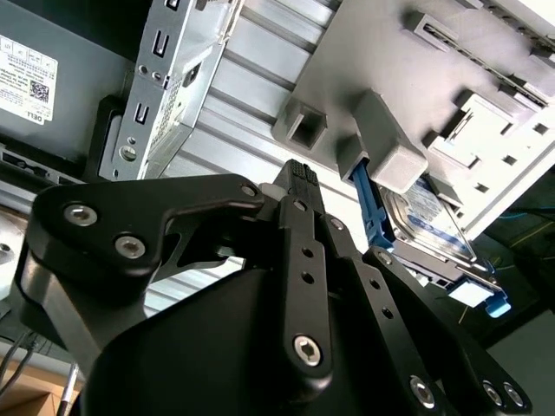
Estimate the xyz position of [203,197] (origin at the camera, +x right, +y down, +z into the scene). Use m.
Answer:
(-0.021, -0.003, 0.100)

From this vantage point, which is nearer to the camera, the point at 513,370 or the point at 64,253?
the point at 64,253

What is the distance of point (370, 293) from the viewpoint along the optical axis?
3.55 inches

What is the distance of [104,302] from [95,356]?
0.45 inches

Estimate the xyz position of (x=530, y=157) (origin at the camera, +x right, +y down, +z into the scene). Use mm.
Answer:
(272, -53, 363)

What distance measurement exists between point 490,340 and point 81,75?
211.1 cm

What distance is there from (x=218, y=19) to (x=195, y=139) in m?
0.163

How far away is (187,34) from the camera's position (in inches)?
6.52

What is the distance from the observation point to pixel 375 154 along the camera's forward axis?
23.5cm

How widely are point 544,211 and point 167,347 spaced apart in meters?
1.318

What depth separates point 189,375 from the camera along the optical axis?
0.058 meters

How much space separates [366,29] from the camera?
0.988ft

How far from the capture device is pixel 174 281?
0.497 meters

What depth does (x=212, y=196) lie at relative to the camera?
4.03 inches

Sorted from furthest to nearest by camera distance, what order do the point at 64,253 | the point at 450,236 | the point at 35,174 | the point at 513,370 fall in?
1. the point at 513,370
2. the point at 450,236
3. the point at 35,174
4. the point at 64,253

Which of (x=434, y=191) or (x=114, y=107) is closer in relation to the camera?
(x=114, y=107)

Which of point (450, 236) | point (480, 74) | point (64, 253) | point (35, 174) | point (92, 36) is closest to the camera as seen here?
point (64, 253)

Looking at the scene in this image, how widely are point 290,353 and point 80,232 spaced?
0.157ft

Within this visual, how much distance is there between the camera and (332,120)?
0.348 metres

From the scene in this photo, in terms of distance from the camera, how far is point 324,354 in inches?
2.57

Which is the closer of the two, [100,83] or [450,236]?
[100,83]

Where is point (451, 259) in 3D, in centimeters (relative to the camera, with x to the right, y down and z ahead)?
(12.9, 3.9, 25.0)

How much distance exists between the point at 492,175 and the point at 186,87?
334 millimetres
